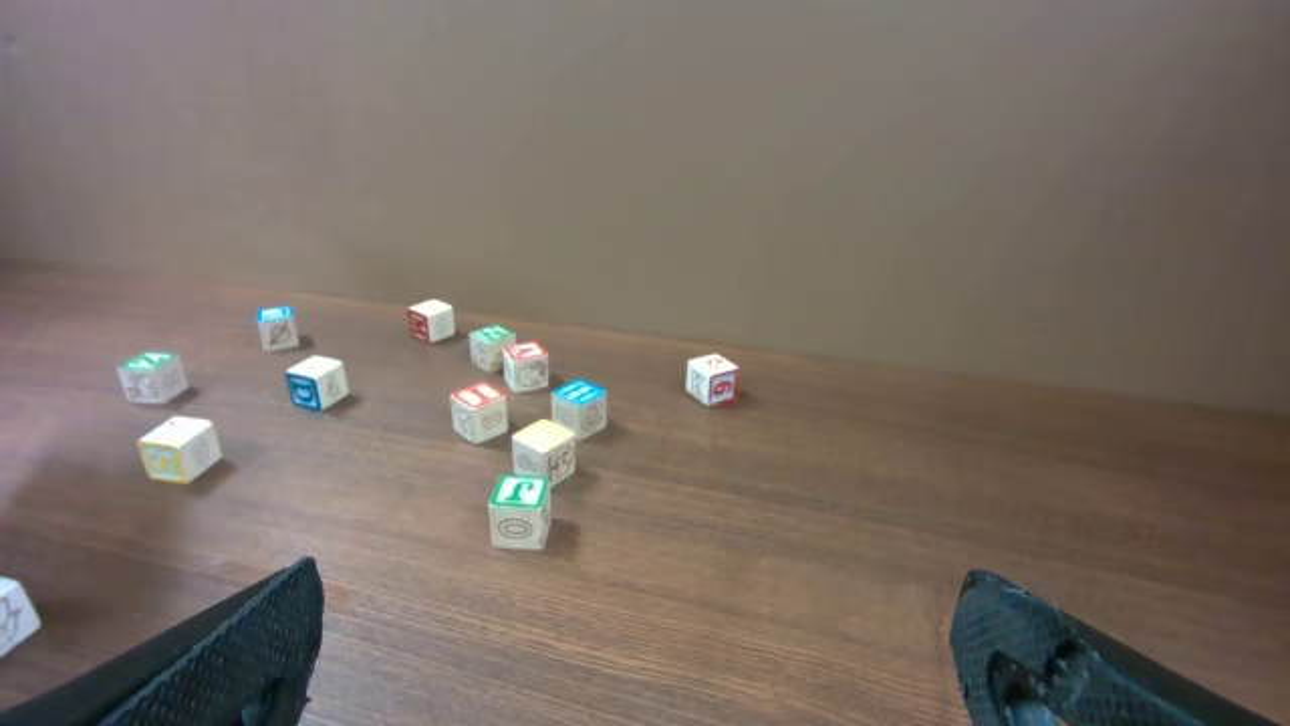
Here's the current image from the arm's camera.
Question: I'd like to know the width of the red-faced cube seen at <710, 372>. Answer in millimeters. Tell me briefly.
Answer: I'd estimate 40 millimetres.

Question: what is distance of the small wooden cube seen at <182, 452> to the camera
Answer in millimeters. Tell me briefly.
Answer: Roughly 403 millimetres.

